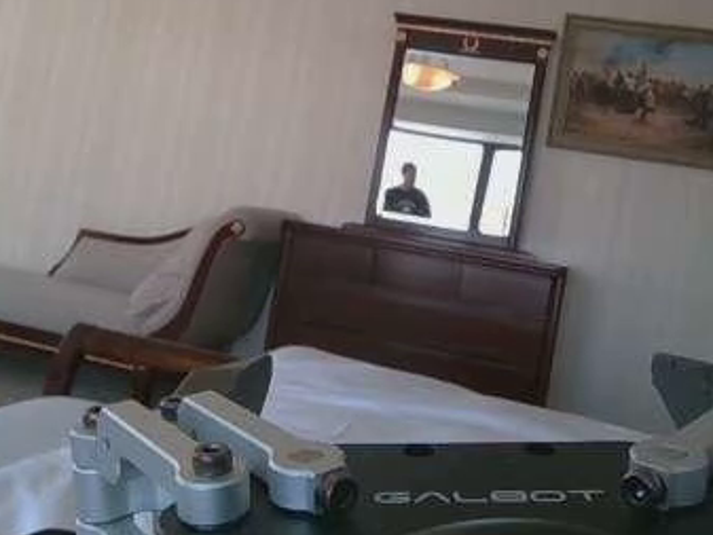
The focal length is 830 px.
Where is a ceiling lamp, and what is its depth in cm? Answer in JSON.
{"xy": [422, 75], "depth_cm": 376.2}
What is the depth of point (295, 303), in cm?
335.6
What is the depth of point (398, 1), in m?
3.853
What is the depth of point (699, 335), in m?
3.496
